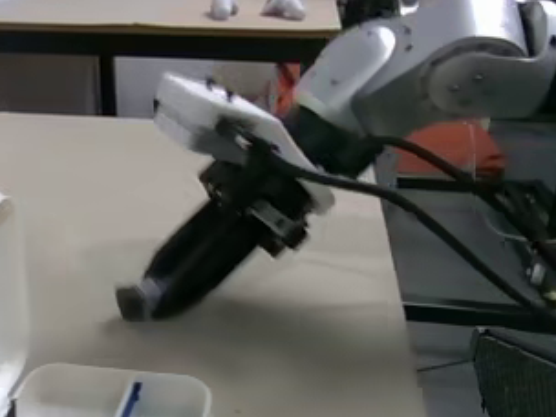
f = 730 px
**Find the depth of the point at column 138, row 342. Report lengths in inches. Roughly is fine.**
14

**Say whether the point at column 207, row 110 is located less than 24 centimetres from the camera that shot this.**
Nope.

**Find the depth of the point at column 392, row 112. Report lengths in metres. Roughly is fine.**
0.38

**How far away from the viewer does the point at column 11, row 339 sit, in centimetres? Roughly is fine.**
30

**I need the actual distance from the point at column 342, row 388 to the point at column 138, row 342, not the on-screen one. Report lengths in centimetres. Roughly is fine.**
11

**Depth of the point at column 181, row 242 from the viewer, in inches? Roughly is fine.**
15

